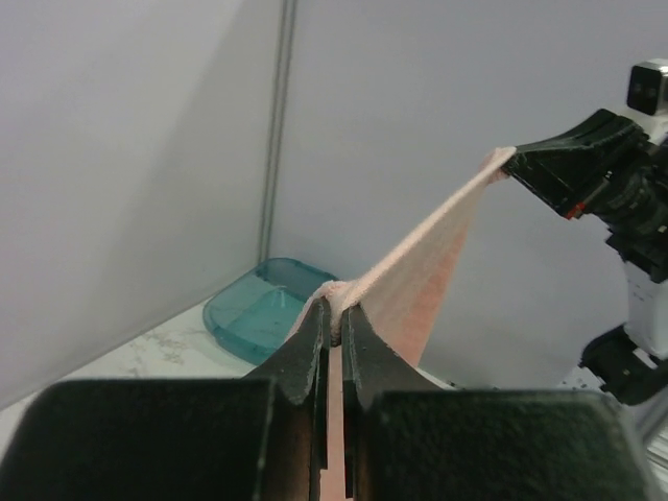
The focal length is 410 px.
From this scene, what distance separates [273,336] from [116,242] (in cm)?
41.5

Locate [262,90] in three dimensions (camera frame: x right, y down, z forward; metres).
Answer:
(-0.187, -0.390, 0.982)

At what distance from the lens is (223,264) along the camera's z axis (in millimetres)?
1124

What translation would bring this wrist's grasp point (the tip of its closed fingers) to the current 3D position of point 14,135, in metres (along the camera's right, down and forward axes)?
(-0.477, -0.190, 0.445)

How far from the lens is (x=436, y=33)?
80.5cm

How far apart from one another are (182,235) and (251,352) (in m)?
0.318

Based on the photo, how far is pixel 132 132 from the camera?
0.745 meters

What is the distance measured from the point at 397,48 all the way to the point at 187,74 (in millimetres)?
430

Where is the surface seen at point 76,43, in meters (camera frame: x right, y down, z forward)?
(-0.400, -0.317, 0.615)

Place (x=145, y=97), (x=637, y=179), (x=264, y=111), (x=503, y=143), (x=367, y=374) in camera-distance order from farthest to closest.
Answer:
(x=264, y=111)
(x=503, y=143)
(x=145, y=97)
(x=637, y=179)
(x=367, y=374)

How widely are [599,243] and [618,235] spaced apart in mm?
375

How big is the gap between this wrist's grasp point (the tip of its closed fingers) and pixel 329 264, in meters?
0.994

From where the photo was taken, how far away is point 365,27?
0.870m

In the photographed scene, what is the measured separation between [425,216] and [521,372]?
1.397ft

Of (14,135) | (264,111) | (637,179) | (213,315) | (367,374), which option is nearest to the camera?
(367,374)

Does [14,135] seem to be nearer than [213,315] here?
Yes

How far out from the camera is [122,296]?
874mm

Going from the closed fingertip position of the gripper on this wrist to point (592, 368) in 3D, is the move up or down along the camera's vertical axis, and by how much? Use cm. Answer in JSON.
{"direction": "down", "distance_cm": 16.3}

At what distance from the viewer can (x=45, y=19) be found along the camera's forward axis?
22.54 inches

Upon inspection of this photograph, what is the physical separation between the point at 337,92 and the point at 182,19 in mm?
359

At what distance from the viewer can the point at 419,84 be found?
2.805 feet

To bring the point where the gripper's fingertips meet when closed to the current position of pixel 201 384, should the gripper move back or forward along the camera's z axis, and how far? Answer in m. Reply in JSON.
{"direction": "back", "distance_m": 0.115}

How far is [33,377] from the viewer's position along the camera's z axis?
2.531 feet

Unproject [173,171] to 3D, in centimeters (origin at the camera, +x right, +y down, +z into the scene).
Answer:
(-35.0, -16.9, 85.8)

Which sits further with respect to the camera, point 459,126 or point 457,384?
point 457,384

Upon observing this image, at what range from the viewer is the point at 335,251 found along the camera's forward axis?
1.115 metres

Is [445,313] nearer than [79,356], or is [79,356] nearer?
[79,356]
